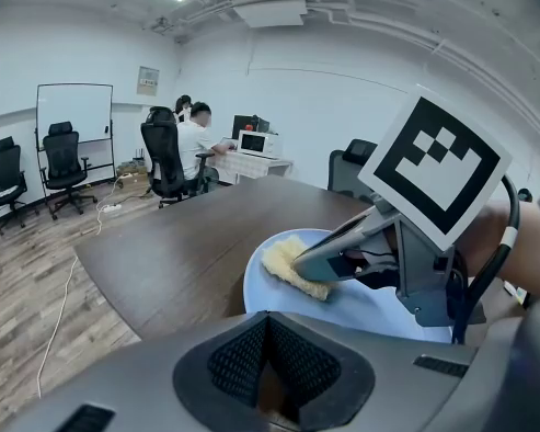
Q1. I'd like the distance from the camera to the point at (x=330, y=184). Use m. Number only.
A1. 1.25

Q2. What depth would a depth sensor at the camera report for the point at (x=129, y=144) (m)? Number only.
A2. 2.67

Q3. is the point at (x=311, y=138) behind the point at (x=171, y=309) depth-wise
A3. yep

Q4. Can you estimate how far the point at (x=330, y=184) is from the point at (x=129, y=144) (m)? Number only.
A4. 3.84

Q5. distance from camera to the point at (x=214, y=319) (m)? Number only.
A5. 0.13

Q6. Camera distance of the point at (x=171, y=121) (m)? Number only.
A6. 1.20

